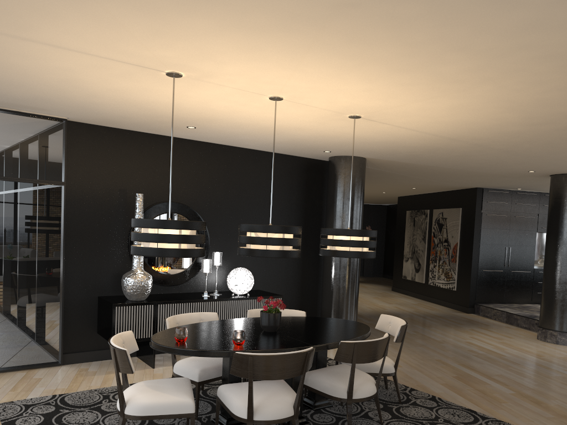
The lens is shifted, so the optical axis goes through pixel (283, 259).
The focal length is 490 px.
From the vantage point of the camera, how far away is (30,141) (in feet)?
17.0

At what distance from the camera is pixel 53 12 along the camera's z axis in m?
2.58

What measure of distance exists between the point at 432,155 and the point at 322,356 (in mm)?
3542

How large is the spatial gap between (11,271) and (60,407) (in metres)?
1.75

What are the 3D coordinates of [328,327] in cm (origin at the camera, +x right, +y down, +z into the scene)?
(41, 62, 449)

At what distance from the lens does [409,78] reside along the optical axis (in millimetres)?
3408

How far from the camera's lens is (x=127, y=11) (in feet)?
8.31

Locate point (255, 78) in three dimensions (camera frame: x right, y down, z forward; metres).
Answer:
(-0.20, -1.32, 3.57)

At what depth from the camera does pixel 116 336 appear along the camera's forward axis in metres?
3.62

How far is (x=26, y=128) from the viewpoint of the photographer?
5145 mm

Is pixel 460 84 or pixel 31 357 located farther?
pixel 31 357

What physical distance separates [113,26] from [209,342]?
7.20 feet

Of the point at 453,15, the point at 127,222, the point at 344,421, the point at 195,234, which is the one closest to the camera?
the point at 453,15

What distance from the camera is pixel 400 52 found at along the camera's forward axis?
2.92 meters

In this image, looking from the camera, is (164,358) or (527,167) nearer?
(164,358)

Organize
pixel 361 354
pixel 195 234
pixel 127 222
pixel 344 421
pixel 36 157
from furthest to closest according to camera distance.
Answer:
pixel 127 222, pixel 36 157, pixel 344 421, pixel 361 354, pixel 195 234

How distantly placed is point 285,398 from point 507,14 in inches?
107

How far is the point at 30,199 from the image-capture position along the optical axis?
17.1 feet

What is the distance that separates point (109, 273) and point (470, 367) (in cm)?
463

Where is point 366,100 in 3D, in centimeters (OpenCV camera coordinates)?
(69, -131, 403)

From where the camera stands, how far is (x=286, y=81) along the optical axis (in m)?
3.60

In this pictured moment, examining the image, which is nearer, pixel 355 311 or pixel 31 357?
pixel 31 357

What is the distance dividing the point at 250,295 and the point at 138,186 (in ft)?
6.39
